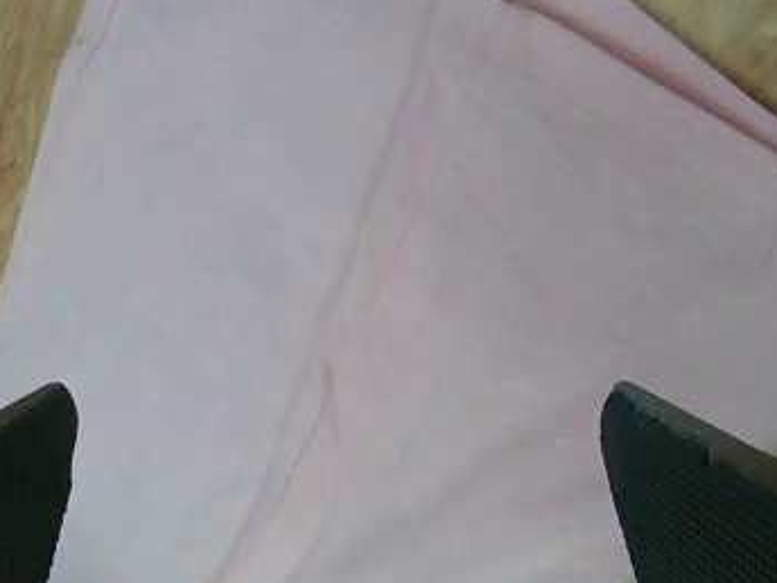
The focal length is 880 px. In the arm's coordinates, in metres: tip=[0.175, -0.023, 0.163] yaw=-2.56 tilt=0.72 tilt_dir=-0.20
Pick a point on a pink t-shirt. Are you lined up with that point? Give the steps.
Pink t-shirt: pixel (380, 195)
Spot straight below the gripper: (609, 190)
Offset right in the image: about -0.082 m
Offset up in the image: about -0.013 m
Image right, in the arm's axes = (cos(yaw), sin(yaw)) = (cos(-2.56), sin(-2.56)) = (-0.836, -0.549)
Image up, in the arm's axes = (-sin(yaw), cos(yaw)) = (0.549, -0.836)
Move = offset right * image right + offset up * image up = -0.082 * (-0.836, -0.549) + (-0.013) * (0.549, -0.836) = (0.061, 0.056) m
New position = tip + move = (0.175, -0.023) + (0.061, 0.056) = (0.236, 0.033) m
Distance to move = sqrt(0.061^2 + 0.056^2) = 0.083 m
Lined up (within 0.02 m)? 0.083 >= 0.02, so no
